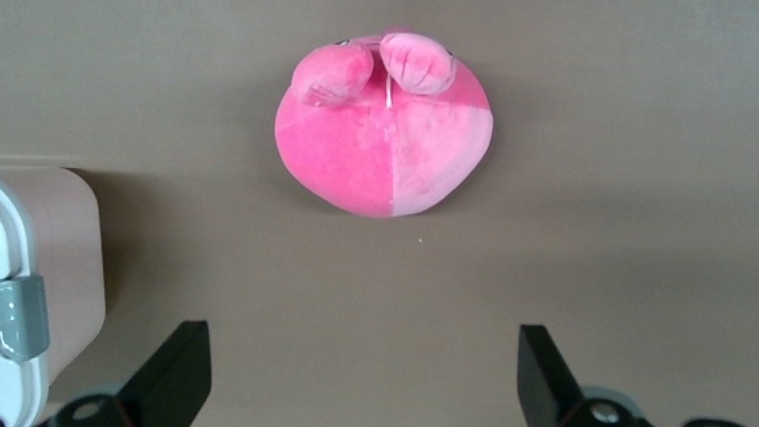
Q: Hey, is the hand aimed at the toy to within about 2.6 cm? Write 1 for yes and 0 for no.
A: 0
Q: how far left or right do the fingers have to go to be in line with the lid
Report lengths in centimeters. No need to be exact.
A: Left 29 cm
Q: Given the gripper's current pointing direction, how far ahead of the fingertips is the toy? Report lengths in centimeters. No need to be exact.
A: 24 cm
